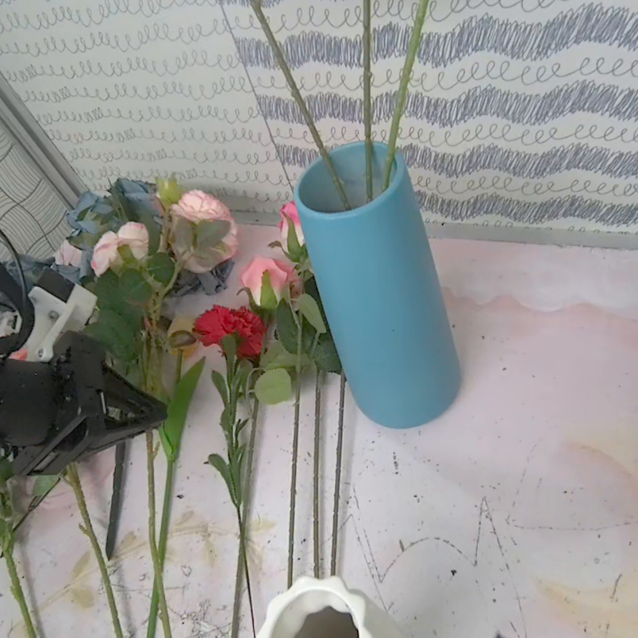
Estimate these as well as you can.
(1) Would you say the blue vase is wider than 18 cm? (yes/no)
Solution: no
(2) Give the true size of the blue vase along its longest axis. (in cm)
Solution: 21.3 cm
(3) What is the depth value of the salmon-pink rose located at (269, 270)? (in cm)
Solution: 55.1 cm
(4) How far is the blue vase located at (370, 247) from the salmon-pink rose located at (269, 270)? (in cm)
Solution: 25.1 cm
